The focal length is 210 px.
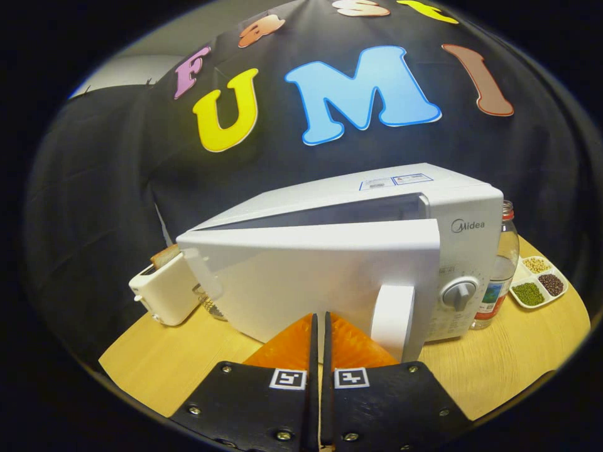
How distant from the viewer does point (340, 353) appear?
0.278 feet

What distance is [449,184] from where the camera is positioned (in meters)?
0.15

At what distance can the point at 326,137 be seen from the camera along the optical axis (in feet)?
1.62

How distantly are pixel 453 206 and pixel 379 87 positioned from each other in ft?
1.52

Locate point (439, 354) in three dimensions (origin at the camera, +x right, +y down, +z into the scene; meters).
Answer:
(0.181, 0.201, 0.177)

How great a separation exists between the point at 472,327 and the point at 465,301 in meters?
0.13

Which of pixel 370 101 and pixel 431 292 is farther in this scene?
pixel 370 101

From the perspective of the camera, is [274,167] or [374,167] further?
[274,167]

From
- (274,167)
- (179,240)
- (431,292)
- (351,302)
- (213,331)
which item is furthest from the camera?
(274,167)

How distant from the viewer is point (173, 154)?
2.309 feet

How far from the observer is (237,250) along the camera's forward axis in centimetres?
17.0

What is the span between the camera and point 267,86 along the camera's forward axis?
1.603 ft

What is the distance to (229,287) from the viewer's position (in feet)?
0.73

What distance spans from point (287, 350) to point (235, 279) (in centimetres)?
12.8

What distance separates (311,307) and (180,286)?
18.58 inches

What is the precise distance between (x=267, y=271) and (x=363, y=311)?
8.1 centimetres

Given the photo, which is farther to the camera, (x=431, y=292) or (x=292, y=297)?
(x=292, y=297)

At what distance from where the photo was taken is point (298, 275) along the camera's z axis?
0.14m

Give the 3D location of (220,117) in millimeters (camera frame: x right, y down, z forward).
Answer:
(-291, -432, 581)

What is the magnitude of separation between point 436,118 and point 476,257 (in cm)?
43.5

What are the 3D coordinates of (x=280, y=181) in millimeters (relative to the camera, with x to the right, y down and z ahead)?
(-64, -150, 597)

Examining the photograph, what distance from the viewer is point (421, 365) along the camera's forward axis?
0.06 m

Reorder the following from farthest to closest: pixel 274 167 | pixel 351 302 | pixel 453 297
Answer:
1. pixel 274 167
2. pixel 453 297
3. pixel 351 302
